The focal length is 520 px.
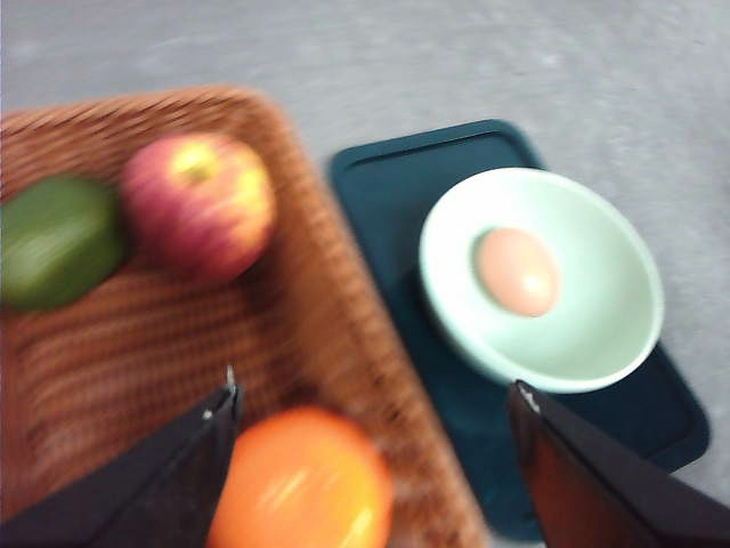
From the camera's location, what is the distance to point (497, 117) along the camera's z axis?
0.430m

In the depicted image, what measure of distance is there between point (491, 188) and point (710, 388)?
201 millimetres

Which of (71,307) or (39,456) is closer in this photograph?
(39,456)

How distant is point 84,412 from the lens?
0.256m

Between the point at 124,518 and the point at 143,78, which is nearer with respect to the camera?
the point at 124,518

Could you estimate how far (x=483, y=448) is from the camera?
0.972 feet

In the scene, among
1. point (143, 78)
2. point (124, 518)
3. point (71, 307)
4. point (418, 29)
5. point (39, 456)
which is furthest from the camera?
point (418, 29)

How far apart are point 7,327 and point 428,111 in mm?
316

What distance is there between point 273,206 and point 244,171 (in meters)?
0.037

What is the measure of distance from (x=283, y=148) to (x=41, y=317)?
0.155 m

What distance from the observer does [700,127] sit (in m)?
0.476

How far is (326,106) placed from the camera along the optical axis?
0.397 m

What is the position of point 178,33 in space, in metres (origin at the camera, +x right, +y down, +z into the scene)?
(-0.155, -0.184, 0.401)

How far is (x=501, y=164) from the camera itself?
1.318 feet

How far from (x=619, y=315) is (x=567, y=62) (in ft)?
0.919

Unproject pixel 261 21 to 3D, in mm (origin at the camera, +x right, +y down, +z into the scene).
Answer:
(-97, -206, 427)

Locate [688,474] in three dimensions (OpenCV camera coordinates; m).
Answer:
(0.187, 0.122, 0.316)

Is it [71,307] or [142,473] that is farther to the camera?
[71,307]

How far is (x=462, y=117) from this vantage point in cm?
42.1

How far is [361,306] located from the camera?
255 millimetres

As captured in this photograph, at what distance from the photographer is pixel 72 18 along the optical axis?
0.387 metres

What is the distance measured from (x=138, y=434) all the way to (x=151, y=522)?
0.193 meters

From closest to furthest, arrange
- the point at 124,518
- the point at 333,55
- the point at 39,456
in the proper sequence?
1. the point at 124,518
2. the point at 39,456
3. the point at 333,55
